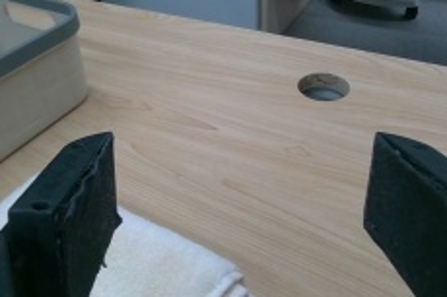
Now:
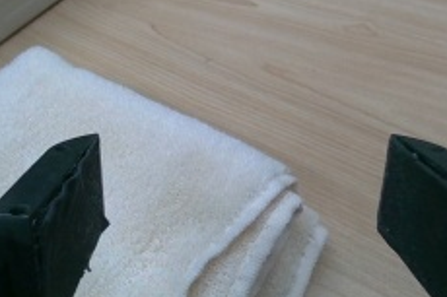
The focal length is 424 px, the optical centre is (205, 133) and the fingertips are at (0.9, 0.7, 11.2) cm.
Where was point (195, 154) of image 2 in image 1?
[169, 257]
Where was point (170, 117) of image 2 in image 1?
[150, 227]
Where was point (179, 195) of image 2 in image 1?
[157, 289]
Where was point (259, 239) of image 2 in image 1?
out of view
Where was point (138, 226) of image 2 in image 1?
out of view
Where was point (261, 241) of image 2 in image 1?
out of view
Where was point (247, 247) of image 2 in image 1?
out of view
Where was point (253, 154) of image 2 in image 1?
[211, 256]
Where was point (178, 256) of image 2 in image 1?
out of view
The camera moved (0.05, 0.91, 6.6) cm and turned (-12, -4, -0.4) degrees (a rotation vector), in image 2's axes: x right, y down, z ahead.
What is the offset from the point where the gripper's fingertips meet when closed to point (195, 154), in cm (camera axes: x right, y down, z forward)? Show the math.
In image 1: (169, 257)
Lens distortion: small, but the parallax is too slight for a reliable depth
Depth: about 15.7 cm
Right of the camera = (x - centre x) * depth / focal length = (195 - 205) * 15.7 / 424 = -0.4 cm
Down from the camera = (y - centre y) * depth / focal length = (154 - 133) * 15.7 / 424 = 0.8 cm
From the fingertips = (right, down, depth) - fingertips = (-0.4, 0.8, 15.7) - (0.9, 0.7, 11.2) = (-1.3, 0.1, 4.5) cm
If I closed now, would that point be between the fingertips? no
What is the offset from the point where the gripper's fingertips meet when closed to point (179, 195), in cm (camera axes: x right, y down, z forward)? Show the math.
In image 1: (157, 289)
Lens distortion: small
With the camera's turn undone = (157, 289) rotated by (12, 4, 0.4) degrees = (188, 193)
Parallax in x = 188 - 179 = 9 px, too small to triangulate
Depth: about 15.2 cm
Right of the camera = (x - centre x) * depth / focal length = (179 - 205) * 15.2 / 424 = -0.9 cm
Down from the camera = (y - centre y) * depth / focal length = (195 - 133) * 15.2 / 424 = 2.2 cm
From the fingertips = (right, down, depth) - fingertips = (-0.9, 2.2, 15.2) - (0.9, 0.7, 11.2) = (-1.8, 1.5, 4.0) cm
If I closed now, would that point be between the fingertips? no
